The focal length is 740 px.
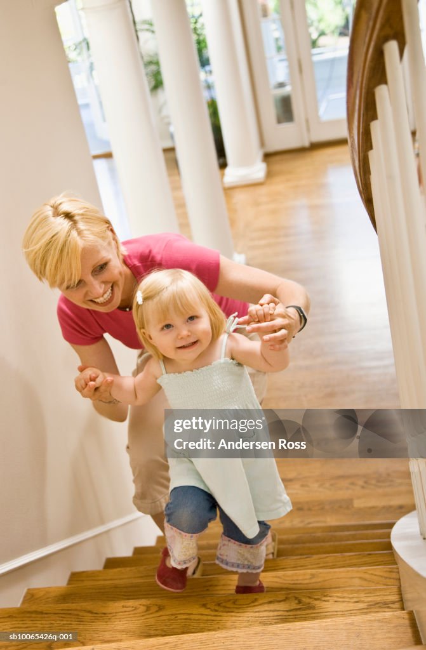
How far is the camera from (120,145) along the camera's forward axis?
4.28 meters

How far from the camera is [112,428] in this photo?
3105 mm

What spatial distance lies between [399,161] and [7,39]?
1627 millimetres

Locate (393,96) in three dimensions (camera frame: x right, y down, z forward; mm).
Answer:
(321, -408, 1320)

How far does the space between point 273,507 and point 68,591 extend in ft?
2.51

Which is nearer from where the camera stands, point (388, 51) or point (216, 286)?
point (388, 51)

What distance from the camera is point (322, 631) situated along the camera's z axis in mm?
1660

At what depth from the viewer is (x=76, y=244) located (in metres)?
1.95

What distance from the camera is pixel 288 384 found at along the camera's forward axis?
4574 millimetres

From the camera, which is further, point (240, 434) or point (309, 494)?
point (309, 494)

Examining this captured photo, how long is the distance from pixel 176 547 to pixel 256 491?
27 cm

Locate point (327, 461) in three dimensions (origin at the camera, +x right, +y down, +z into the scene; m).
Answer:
(0.60, 0.72, 3.90)

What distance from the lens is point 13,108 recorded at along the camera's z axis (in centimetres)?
247

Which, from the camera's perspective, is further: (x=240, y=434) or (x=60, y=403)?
(x=60, y=403)

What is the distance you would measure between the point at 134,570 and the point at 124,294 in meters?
0.97

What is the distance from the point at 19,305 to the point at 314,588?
1259 mm

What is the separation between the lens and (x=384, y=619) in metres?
1.67

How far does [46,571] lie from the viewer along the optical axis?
2525 millimetres

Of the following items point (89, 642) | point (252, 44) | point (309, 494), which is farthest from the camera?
point (252, 44)

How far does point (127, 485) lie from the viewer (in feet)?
10.7

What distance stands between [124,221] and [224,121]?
175 centimetres

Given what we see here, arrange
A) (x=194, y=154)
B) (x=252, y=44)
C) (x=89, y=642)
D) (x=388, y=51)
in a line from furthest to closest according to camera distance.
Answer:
1. (x=252, y=44)
2. (x=194, y=154)
3. (x=89, y=642)
4. (x=388, y=51)

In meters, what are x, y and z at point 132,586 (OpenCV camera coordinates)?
(-0.25, 0.83, 2.34)
